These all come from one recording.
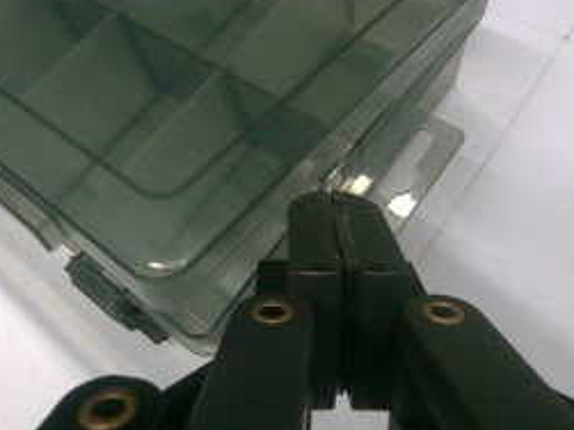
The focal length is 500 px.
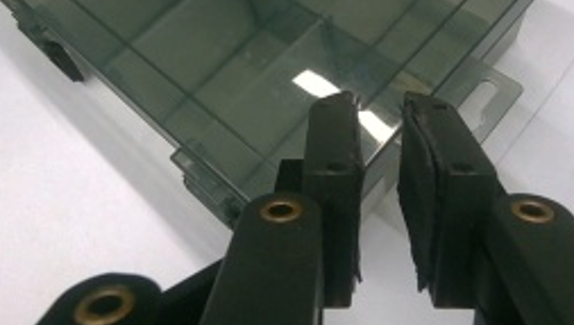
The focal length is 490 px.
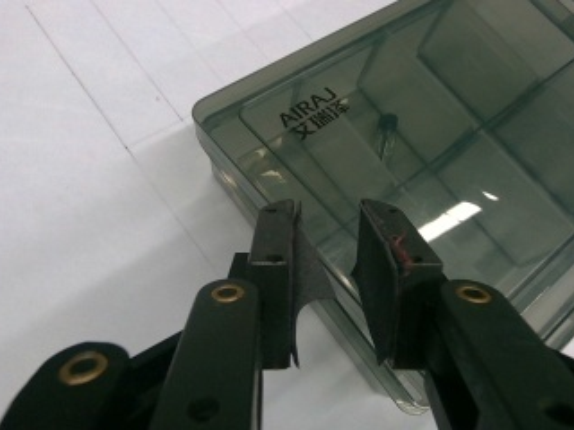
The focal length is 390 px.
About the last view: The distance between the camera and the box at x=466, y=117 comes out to 19.8cm.
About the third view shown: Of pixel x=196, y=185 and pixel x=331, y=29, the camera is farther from pixel x=331, y=29.
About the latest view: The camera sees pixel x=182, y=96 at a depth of 20.2cm.
